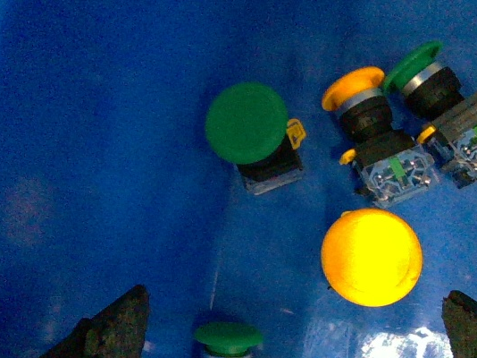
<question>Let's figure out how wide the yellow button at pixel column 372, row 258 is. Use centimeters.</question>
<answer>4 cm</answer>
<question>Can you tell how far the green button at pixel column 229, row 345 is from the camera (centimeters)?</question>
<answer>18 cm</answer>
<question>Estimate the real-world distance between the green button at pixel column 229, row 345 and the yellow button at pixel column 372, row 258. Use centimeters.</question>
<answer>9 cm</answer>
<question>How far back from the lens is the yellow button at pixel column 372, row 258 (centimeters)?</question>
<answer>14 cm</answer>
